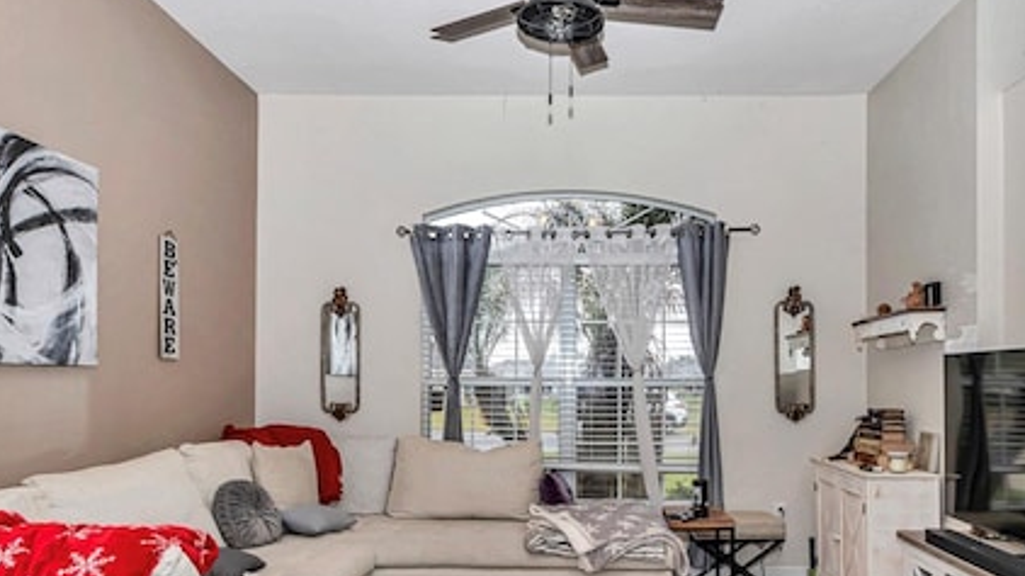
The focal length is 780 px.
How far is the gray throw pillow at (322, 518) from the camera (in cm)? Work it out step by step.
Opposite edges: (282, 522), (356, 518)
True span ≈ 36.7 cm
Span in the image = √((356 − 282)² + (522 − 518)²) = 74 px
Distance from the camera = focal length × true span ÷ span in the image = 780 × 36.7 ÷ 74 = 386.8 cm
